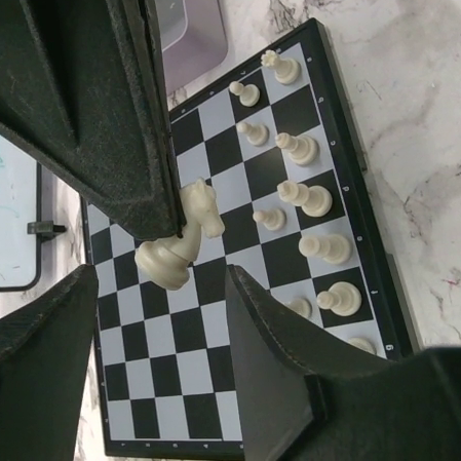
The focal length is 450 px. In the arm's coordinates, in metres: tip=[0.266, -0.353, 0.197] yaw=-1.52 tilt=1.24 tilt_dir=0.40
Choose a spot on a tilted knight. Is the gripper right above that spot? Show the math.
Tilted knight: at (184, 237)
Where the gripper would land: (353, 293)
Offset right in the picture ≈ 0.021 m (measured in the arm's xy plane; from this camera angle, the point appears left of the landing spot)
Offset up in the picture ≈ 0.009 m
Picture right, in the arm's axes = (cos(yaw), sin(yaw)) = (cos(-1.52), sin(-1.52)) = (0.051, -0.999)
Picture up, in the arm's axes = (-sin(yaw), cos(yaw)) = (0.999, 0.051)
Move = offset right × picture right + offset up × picture up = 0.021 × (0.051, -0.999) + 0.009 × (0.999, 0.051) = (0.010, -0.021) m
Goal = tip + move = (0.266, -0.353) + (0.010, -0.021) = (0.276, -0.374) m
Distance to move = √(0.010² + (-0.021)²) = 0.023 m
Lined up (within 0.02 m)? 0.023 ≥ 0.02, so no
